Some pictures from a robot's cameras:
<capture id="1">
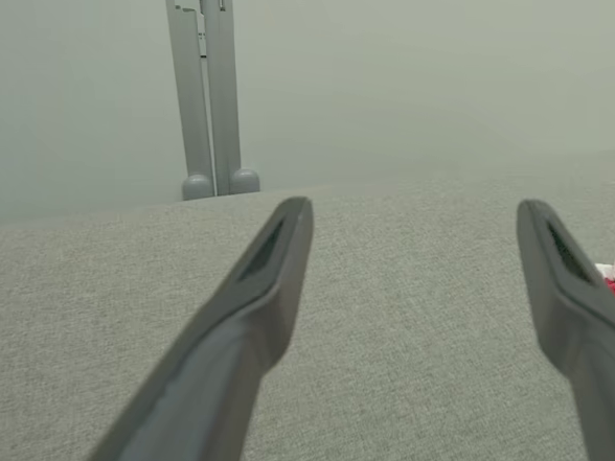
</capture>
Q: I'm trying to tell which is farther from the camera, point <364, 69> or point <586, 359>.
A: point <364, 69>
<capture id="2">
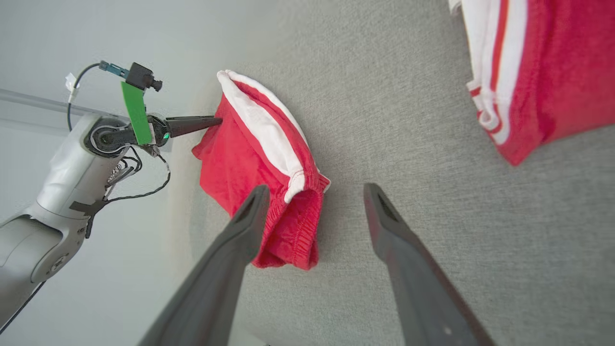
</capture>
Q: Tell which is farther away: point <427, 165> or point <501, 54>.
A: point <427, 165>
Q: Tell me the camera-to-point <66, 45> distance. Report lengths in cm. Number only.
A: 75
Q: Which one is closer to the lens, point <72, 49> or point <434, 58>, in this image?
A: point <434, 58>
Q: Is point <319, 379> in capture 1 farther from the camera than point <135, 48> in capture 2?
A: No.
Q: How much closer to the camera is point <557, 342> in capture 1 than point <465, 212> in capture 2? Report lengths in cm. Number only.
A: 7
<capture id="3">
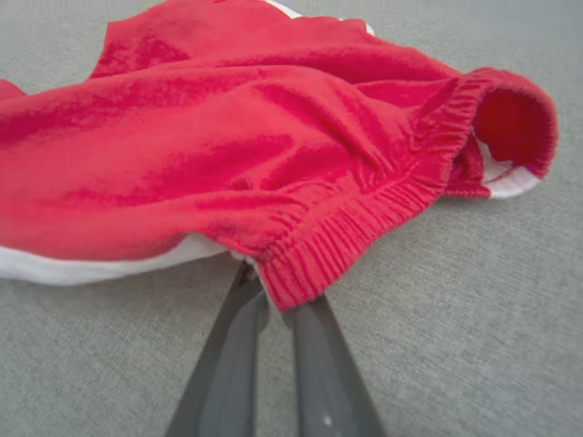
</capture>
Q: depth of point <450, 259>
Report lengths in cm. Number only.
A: 14
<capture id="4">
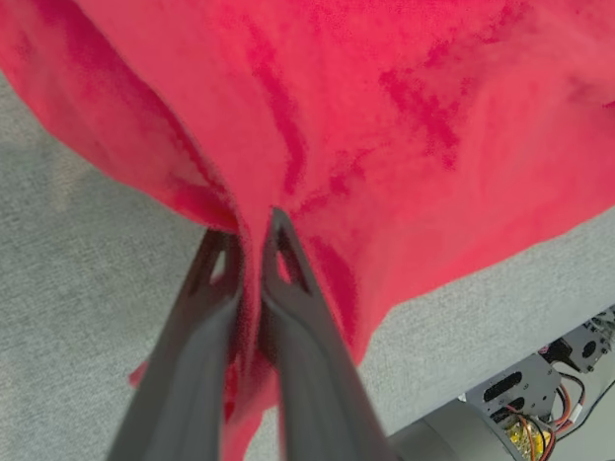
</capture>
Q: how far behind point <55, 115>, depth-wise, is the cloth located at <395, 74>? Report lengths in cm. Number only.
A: 4
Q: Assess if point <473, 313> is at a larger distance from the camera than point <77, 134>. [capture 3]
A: No.
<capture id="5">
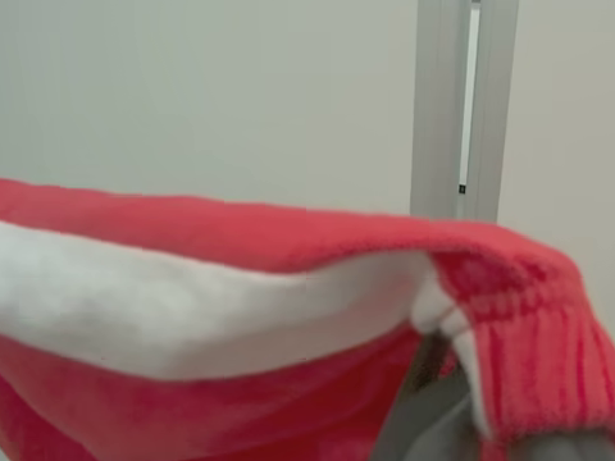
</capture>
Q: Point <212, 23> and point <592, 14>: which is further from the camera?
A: point <212, 23>
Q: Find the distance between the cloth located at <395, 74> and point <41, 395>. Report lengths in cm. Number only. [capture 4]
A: 16
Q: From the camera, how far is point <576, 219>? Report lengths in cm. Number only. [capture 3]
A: 15
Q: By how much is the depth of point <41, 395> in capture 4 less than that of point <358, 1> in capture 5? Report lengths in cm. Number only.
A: 36
